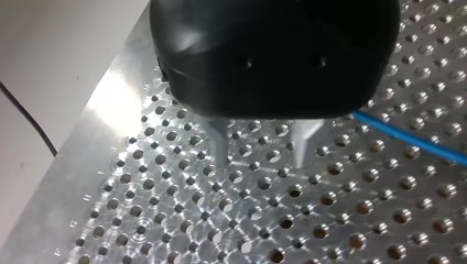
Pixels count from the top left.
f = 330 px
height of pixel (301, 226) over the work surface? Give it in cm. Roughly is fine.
0 cm.

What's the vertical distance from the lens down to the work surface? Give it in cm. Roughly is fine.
20 cm.

